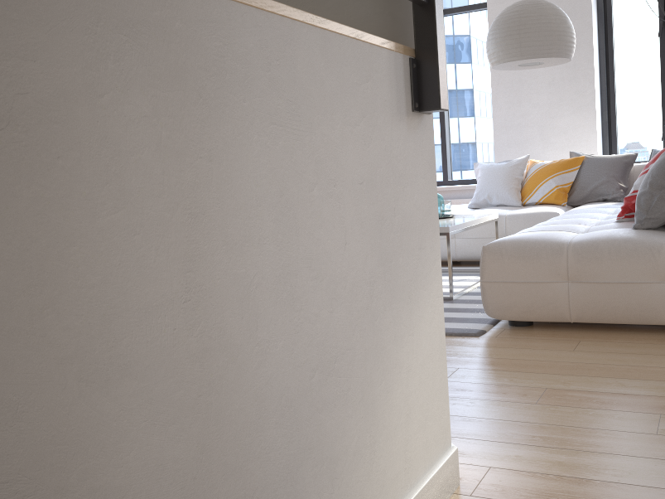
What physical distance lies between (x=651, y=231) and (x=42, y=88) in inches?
125

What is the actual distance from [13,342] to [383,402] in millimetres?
885

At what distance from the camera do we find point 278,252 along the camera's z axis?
112 centimetres

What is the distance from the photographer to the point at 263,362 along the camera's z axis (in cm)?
108

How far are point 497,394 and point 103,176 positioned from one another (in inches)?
78.1

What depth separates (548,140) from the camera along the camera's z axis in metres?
7.15

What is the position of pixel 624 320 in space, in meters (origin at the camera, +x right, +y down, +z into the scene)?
(1.30, 0.31, 3.26)

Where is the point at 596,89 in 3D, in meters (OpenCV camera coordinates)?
(2.53, -1.53, 6.98)

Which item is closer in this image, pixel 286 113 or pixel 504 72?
pixel 286 113

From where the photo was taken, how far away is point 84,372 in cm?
78

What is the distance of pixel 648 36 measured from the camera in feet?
23.1

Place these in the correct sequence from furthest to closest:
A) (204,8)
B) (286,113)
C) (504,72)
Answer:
(504,72) > (286,113) > (204,8)

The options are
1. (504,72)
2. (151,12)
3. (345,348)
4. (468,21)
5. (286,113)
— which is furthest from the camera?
(468,21)

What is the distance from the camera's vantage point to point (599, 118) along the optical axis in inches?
279

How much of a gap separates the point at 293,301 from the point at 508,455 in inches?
43.1

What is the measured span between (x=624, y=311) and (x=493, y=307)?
59 cm

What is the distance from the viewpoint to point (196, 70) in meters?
0.95

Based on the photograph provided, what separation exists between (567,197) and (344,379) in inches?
199

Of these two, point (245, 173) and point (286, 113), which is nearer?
point (245, 173)

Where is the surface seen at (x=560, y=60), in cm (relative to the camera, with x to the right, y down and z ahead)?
(153, -128, 490)

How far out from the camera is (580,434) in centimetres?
210

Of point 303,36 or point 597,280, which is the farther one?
point 597,280

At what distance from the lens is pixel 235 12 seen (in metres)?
1.03
